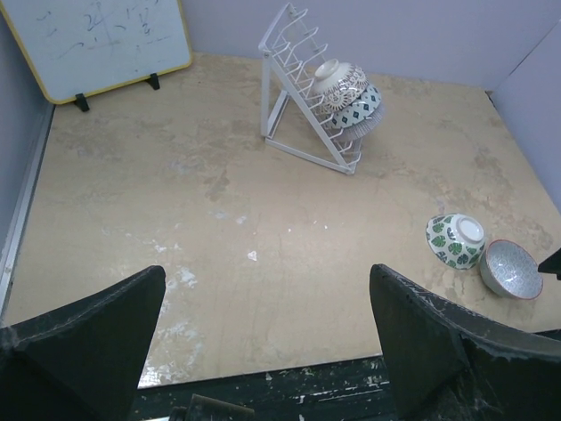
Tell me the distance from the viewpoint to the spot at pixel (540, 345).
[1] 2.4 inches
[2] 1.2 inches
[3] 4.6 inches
1
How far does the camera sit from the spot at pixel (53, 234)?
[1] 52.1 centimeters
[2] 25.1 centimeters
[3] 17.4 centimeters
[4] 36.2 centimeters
1
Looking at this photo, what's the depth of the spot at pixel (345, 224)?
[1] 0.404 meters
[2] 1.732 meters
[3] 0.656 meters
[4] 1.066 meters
3
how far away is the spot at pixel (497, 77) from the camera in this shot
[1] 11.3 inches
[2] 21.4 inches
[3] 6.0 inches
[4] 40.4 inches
4
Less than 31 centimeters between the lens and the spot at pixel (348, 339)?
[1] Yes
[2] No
2
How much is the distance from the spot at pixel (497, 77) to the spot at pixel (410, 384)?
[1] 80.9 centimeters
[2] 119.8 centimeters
2
